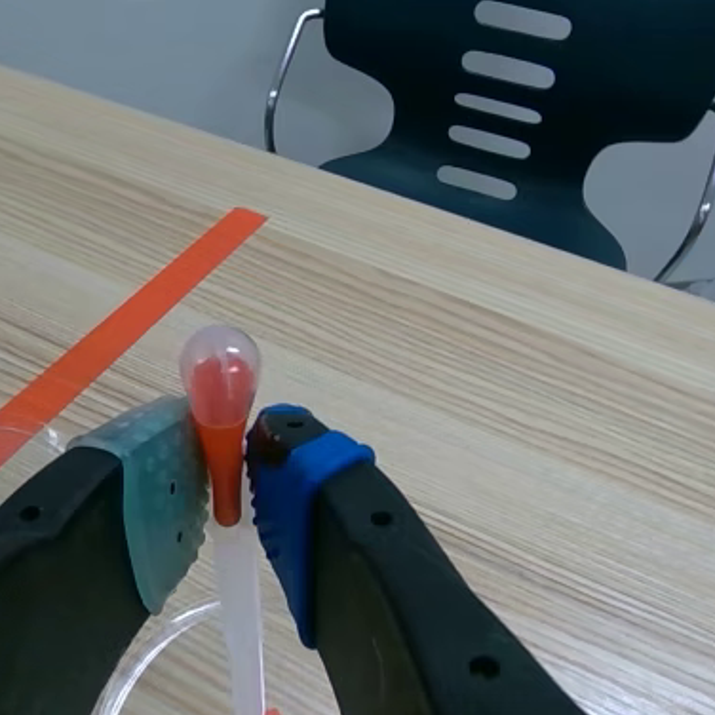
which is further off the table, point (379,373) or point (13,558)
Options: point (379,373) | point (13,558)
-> point (13,558)
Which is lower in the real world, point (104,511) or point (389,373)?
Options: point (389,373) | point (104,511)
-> point (389,373)
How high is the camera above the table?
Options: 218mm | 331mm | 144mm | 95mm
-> 218mm
